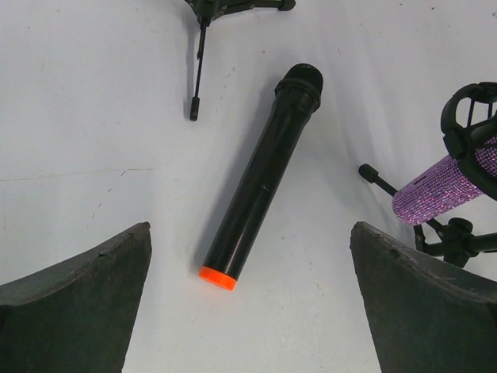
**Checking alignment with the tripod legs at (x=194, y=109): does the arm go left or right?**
left

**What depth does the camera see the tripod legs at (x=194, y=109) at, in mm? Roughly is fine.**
338 mm

